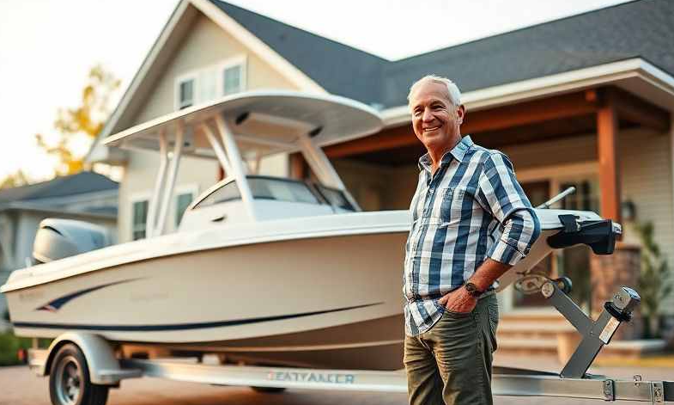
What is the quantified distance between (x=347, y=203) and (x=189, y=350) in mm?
1798

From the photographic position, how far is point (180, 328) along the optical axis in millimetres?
5526

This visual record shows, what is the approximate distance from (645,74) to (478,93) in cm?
215

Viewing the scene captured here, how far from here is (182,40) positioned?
15.7 metres

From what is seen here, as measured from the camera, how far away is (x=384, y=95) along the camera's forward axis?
13.6 m

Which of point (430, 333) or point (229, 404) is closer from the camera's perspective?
point (430, 333)

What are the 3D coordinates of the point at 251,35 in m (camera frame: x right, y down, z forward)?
(-1.58, -3.10, 13.56)

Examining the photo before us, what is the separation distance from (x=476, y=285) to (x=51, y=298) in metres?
4.90

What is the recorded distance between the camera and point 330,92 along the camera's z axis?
489 inches

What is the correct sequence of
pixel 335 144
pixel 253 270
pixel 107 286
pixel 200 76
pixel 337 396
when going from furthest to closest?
pixel 200 76 → pixel 335 144 → pixel 337 396 → pixel 107 286 → pixel 253 270

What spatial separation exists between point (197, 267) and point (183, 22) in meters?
11.3

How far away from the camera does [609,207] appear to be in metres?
9.02

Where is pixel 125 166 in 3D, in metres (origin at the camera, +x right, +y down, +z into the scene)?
(-4.80, -0.82, 16.54)

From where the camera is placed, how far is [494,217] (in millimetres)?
2739

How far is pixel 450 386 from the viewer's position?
2.66 meters

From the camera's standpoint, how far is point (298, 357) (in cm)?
546

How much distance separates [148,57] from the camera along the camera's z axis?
1559 cm

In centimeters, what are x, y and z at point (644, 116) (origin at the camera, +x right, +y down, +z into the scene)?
(421, -118, 995)

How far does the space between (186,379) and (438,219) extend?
3.38 meters

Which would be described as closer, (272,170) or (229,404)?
(229,404)

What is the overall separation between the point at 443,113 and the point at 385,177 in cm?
1166

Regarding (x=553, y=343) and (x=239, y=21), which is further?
(x=239, y=21)

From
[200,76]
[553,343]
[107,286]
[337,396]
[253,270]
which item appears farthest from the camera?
[200,76]
